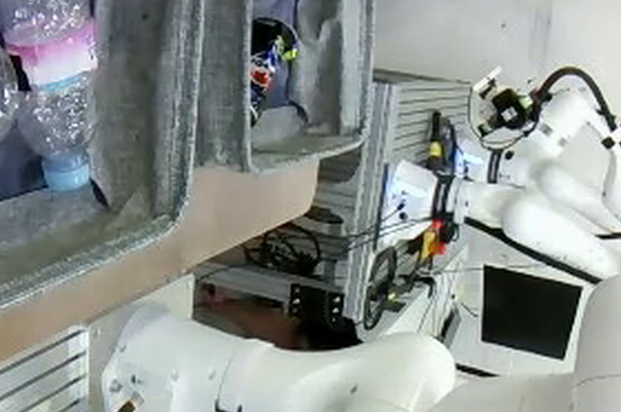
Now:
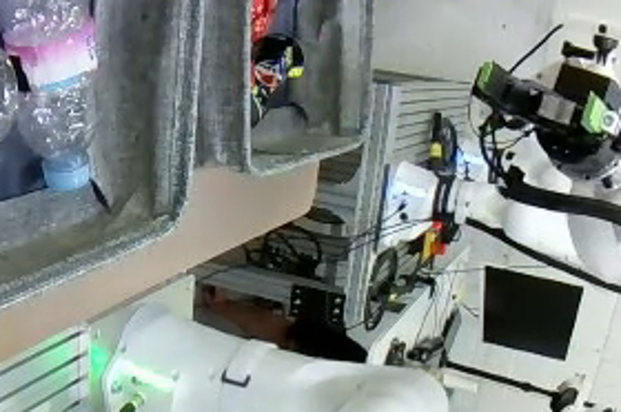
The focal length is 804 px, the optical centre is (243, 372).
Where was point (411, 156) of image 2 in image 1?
[410, 155]
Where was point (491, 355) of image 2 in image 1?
[489, 354]
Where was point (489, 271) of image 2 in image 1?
[487, 270]
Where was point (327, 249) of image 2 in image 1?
[326, 248]
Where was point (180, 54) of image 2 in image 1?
[181, 53]
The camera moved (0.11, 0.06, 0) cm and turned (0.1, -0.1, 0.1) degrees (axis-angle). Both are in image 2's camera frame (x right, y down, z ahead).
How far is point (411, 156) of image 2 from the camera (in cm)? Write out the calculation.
Same point in image 1: (410, 155)
Lens distortion: too large to triangulate
Estimated depth: about 202.5 cm
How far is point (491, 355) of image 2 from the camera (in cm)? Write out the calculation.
Same point in image 1: (489, 354)
Lens distortion: too large to triangulate
Estimated depth: about 364.0 cm
